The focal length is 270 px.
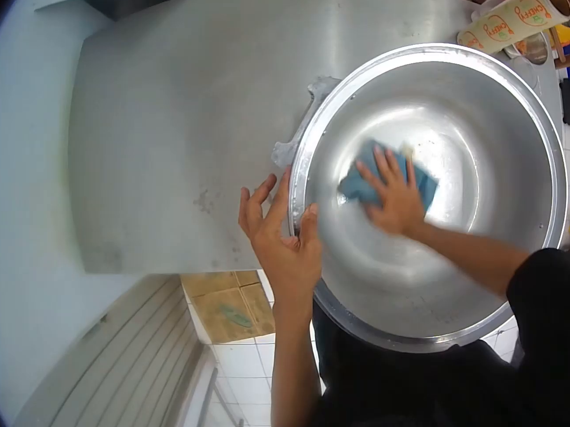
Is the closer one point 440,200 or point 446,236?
point 446,236

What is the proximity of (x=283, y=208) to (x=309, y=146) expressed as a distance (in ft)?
0.27

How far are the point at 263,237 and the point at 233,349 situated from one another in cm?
158.2

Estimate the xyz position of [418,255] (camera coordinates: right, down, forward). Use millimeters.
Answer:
(315, 102, 582)

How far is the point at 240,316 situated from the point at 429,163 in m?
1.36

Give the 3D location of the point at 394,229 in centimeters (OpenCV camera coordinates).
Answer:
(19.7, 2.8, 45.9)

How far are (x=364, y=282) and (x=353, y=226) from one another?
0.387 feet

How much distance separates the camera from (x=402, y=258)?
22.59 inches

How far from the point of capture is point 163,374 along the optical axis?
1104 millimetres

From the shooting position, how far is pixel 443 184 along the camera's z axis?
19.93 inches

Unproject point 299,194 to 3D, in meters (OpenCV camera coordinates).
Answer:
(0.018, -0.024, 0.337)

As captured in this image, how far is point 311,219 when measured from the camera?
0.33m

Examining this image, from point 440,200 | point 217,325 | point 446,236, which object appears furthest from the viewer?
point 217,325

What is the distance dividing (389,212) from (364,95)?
8.51 inches

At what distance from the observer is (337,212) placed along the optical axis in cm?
51.5

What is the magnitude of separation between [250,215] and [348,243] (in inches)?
10.44

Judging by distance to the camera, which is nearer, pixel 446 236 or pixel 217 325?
pixel 446 236

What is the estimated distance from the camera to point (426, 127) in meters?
0.48

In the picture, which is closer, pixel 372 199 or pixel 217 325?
pixel 372 199

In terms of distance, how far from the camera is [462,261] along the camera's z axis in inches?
15.84

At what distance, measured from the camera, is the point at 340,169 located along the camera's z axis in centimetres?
49.6

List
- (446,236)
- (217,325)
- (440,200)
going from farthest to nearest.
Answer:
(217,325) → (440,200) → (446,236)

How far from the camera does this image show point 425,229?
43.4 centimetres
